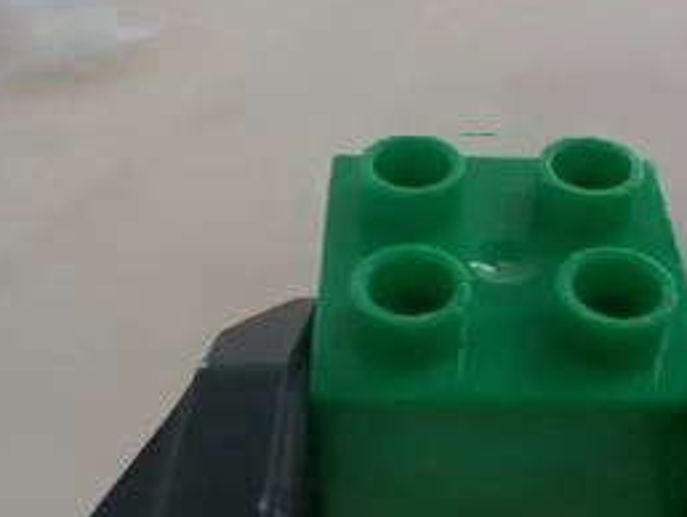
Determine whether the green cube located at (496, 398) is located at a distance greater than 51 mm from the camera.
Yes
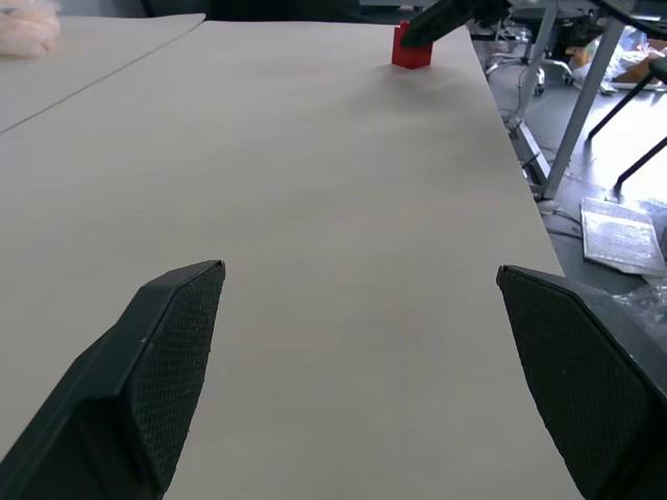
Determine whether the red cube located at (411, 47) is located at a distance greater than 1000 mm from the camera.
No
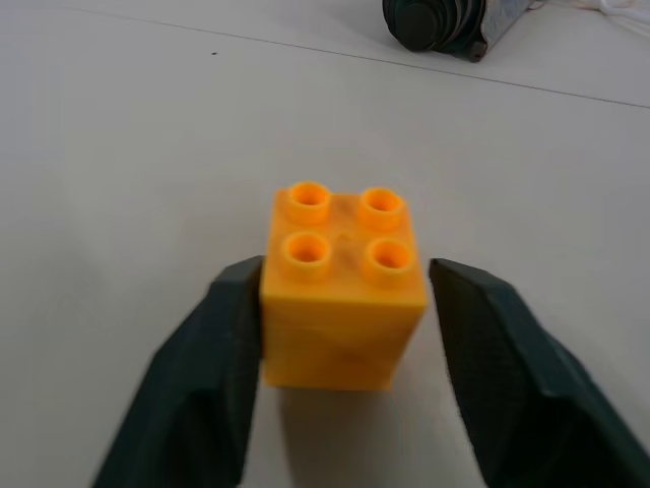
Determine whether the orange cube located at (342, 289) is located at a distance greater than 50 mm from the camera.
Yes
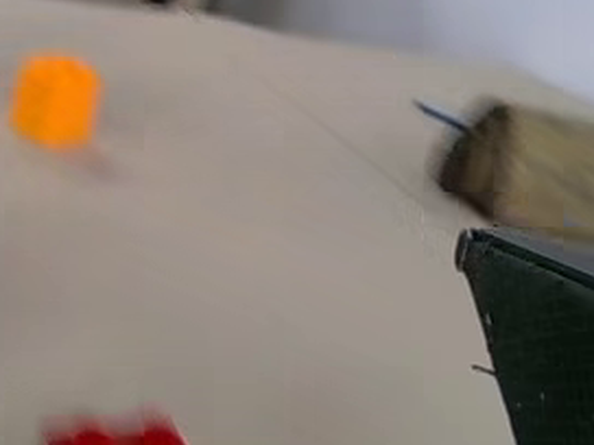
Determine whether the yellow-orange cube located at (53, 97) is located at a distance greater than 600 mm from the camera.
No
